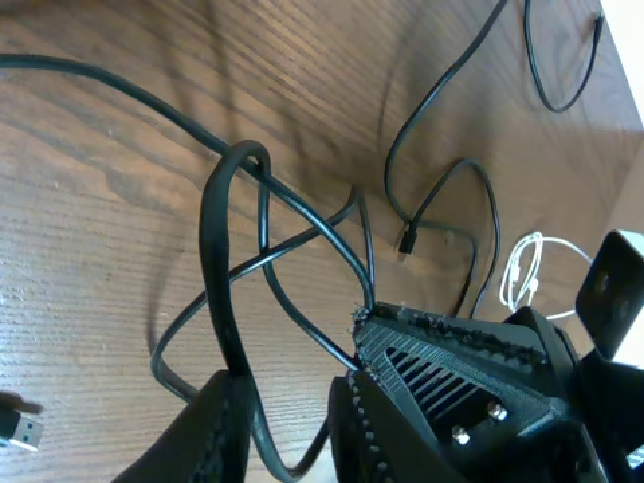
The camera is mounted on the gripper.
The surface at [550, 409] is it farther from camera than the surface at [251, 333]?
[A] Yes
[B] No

[B] No

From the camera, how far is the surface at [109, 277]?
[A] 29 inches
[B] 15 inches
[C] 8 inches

[C] 8 inches

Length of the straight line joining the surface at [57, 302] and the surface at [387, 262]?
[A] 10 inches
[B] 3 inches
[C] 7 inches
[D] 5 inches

[A] 10 inches

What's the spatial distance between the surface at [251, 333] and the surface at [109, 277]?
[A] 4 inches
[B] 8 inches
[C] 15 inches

[A] 4 inches

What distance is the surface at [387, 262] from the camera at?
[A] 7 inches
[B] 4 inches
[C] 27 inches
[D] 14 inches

[D] 14 inches

